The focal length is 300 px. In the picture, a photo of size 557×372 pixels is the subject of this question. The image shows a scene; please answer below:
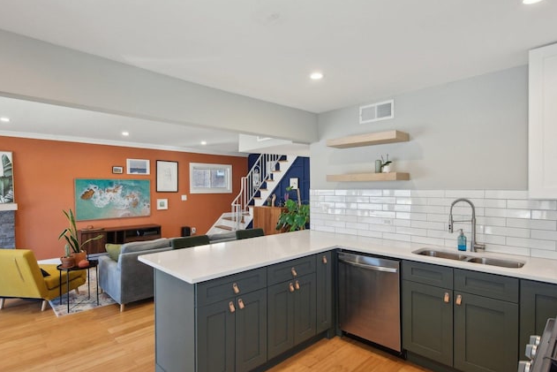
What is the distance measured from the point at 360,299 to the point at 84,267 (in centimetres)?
338

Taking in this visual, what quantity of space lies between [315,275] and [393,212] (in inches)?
44.0

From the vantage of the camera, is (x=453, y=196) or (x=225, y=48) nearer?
(x=225, y=48)

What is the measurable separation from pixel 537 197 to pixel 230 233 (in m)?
3.39

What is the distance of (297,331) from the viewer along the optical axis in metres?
2.66

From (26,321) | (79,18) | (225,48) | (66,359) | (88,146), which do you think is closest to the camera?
(79,18)

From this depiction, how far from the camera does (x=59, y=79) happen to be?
2038 mm

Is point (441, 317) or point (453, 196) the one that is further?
point (453, 196)

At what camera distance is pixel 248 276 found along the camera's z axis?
89.5 inches

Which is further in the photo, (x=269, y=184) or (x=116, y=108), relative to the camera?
(x=269, y=184)

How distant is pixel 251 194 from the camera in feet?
28.1

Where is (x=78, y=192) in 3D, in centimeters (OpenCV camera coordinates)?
(-417, 13, 623)

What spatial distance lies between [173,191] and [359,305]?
235 inches

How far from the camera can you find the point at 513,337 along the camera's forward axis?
6.78 ft

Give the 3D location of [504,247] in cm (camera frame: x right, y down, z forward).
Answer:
(192, 53, 256)

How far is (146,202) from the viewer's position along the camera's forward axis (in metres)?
7.16

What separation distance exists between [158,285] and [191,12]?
1.96 metres

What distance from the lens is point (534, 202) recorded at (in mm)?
2417

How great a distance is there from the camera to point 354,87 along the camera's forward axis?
296 centimetres

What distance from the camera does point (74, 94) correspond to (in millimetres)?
2089

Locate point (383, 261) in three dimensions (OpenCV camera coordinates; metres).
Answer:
(0.94, 0.68, 2.68)

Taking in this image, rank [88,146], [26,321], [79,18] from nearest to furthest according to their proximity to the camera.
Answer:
[79,18]
[26,321]
[88,146]

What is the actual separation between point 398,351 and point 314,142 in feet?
8.28
